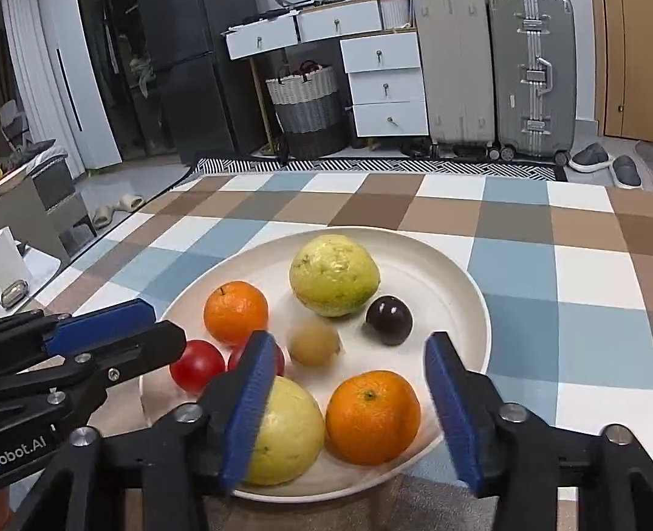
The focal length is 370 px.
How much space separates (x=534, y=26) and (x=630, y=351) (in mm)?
1572

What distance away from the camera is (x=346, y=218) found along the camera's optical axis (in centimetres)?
34.7

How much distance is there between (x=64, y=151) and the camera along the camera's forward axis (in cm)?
158.6

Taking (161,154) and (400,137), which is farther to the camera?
(161,154)

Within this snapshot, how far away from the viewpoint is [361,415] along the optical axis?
140 mm

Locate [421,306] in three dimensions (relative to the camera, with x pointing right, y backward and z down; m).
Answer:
(0.058, -0.225, 0.025)

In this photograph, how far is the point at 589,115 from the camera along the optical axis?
1.712m

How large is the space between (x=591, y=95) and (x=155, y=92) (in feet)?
9.956

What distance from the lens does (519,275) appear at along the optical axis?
235mm

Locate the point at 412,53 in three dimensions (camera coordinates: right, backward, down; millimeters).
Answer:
(378, -1465, -962)

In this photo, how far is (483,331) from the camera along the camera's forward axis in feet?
0.564

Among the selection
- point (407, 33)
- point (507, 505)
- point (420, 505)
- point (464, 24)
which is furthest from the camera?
point (407, 33)

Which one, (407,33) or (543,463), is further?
(407,33)

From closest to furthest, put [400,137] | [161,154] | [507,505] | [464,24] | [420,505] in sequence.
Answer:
1. [507,505]
2. [420,505]
3. [464,24]
4. [400,137]
5. [161,154]

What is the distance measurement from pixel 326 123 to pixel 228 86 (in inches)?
27.61

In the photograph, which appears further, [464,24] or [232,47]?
[232,47]

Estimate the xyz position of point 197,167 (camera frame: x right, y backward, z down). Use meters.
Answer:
(-0.867, -2.318, -0.641)

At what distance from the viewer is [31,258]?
2.268 ft

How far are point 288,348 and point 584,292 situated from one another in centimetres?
19.3

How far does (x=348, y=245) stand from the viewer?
0.216 m

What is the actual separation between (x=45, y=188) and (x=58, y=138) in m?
2.232

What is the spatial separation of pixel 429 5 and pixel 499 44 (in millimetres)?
351

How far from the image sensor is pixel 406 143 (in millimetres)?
1787
